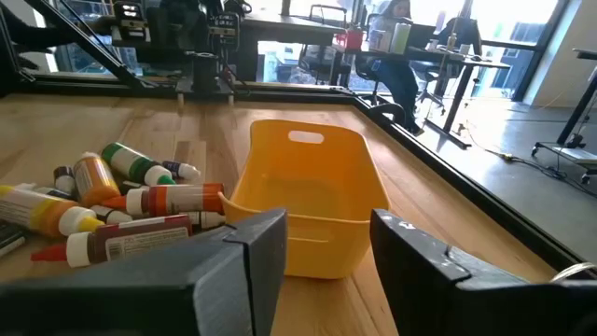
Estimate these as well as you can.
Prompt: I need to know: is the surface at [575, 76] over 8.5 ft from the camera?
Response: yes

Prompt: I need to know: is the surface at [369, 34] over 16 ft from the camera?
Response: no

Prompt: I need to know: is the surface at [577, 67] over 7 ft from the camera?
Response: yes

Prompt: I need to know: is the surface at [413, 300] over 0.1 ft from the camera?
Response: yes

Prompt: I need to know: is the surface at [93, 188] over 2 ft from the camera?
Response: no

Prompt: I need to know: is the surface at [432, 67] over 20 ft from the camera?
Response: no

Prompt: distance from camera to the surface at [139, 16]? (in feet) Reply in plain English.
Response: From where the picture was taken, the surface at [139, 16] is about 1.5 ft away.

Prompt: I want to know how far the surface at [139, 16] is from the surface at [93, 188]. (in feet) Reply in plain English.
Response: A straight line from the surface at [139, 16] to the surface at [93, 188] would be 1.0 ft long.

